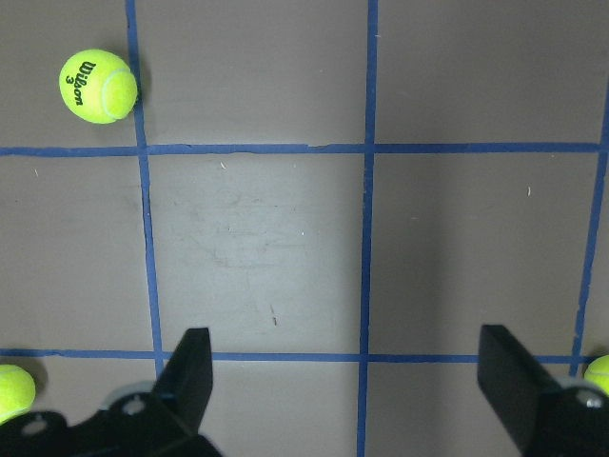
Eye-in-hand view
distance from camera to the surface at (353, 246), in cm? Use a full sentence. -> Looking through the camera, the surface at (353, 246) is about 48.1 cm away.
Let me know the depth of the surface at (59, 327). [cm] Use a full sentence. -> The distance between the lens and the surface at (59, 327) is 51.3 cm.
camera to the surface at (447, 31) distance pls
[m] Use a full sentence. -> The surface at (447, 31) appears at a camera distance of 0.431 m.
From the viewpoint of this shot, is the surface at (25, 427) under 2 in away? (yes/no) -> No
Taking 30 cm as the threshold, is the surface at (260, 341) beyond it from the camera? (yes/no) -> Yes
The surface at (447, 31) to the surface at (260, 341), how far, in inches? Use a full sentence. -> The actual distance between the surface at (447, 31) and the surface at (260, 341) is close to 15.0 in.
